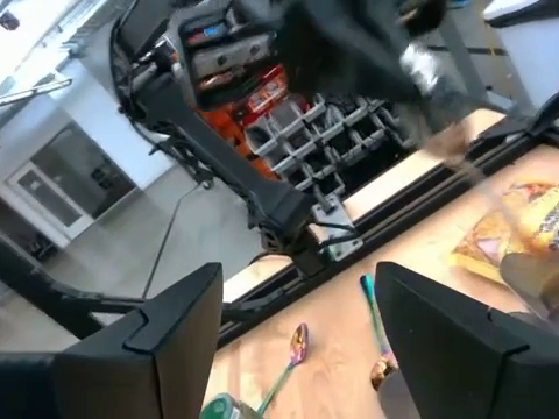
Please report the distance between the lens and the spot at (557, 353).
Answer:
5.9 cm
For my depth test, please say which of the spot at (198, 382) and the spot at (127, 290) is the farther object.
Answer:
the spot at (127, 290)
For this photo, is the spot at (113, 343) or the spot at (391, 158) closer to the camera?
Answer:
the spot at (113, 343)
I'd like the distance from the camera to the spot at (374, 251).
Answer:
58.6 cm
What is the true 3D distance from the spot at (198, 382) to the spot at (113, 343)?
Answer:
2.9 cm
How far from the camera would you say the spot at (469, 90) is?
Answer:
240.8 cm
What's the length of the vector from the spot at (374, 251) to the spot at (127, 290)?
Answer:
361.6 cm
